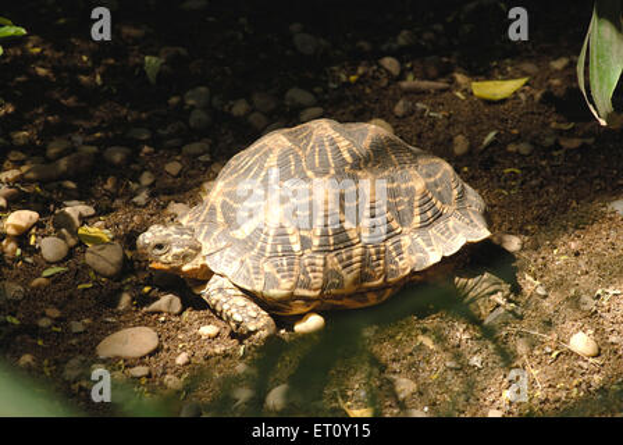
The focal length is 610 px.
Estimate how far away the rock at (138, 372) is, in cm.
319.9
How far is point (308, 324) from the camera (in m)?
3.352
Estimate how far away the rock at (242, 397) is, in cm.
305.9
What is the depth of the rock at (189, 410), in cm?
296.7
